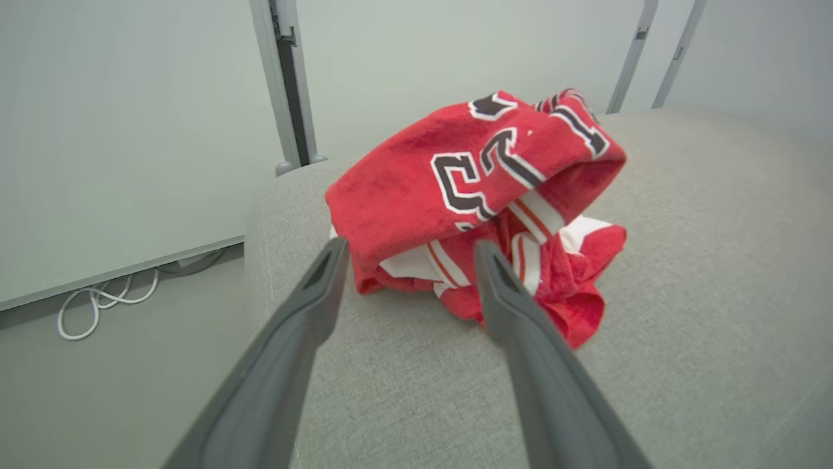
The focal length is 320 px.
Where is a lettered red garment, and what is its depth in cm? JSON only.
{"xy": [492, 173], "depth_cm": 15.2}
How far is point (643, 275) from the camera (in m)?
0.274
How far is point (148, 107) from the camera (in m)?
0.539
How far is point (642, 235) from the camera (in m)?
0.314
